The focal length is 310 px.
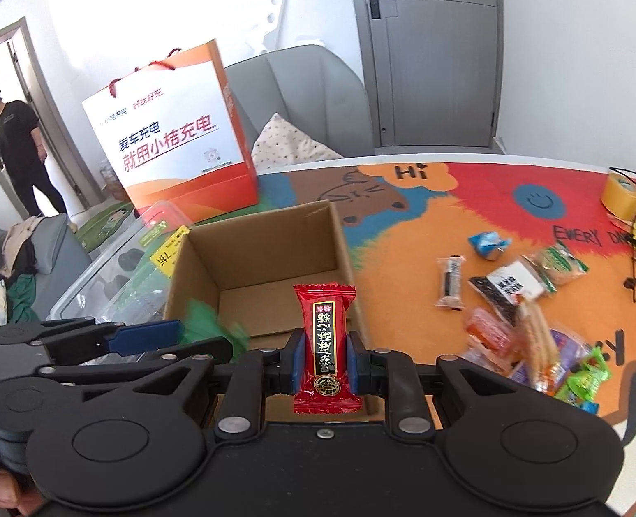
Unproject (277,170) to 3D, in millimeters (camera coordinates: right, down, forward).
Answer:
(-75, -162, 546)

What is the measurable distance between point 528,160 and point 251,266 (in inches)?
20.53

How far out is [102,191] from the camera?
2.264 meters

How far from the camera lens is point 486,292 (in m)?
0.279

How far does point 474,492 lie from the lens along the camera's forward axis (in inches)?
1.36

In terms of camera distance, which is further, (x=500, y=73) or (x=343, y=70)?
(x=500, y=73)

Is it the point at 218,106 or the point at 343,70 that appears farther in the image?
the point at 343,70

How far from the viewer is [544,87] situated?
37.78 inches

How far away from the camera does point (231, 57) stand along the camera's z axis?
1517 millimetres

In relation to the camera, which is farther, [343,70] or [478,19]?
[478,19]

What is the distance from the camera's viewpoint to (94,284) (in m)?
0.297

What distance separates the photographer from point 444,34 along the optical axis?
4.261 ft

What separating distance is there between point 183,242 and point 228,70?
70.1cm

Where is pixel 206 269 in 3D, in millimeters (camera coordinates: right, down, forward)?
(-124, 12, 327)

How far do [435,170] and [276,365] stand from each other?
0.459 metres

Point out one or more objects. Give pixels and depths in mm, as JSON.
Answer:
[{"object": "grey chair", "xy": [300, 102], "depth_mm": 838}, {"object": "red candy bar", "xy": [324, 345], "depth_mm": 129}]

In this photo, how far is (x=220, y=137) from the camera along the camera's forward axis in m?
0.387

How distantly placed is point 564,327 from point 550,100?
1.307 m
